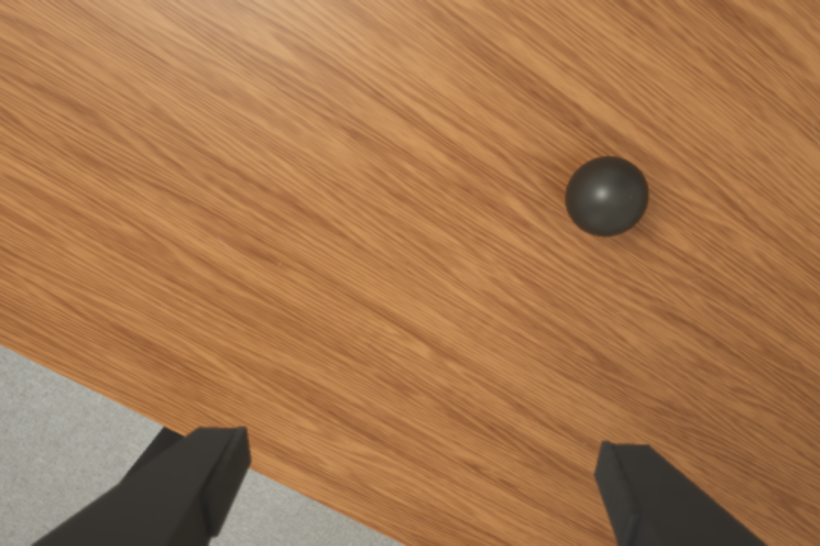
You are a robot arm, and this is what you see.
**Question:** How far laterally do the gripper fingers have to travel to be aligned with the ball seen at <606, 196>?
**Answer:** Something like 3.3 inches right.

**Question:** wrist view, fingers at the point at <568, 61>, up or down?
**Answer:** Up from the camera's view.

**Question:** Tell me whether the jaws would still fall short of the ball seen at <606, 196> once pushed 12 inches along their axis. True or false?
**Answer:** False

